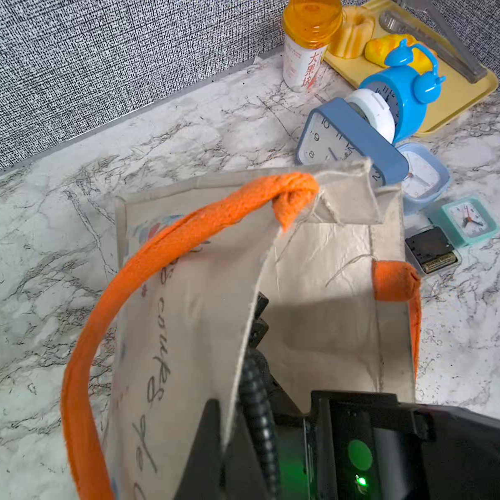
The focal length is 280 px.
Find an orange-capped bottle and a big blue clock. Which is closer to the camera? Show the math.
Orange-capped bottle: at (312, 18), depth ≈ 44.5 cm
Big blue clock: at (409, 91), depth ≈ 39.5 cm
Compare the depths: 39.5 < 44.5
Closer to the camera: big blue clock
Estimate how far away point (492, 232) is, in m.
0.394
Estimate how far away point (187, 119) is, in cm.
50.2
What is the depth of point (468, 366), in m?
0.358
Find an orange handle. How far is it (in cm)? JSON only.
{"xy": [292, 190], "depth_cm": 10.2}
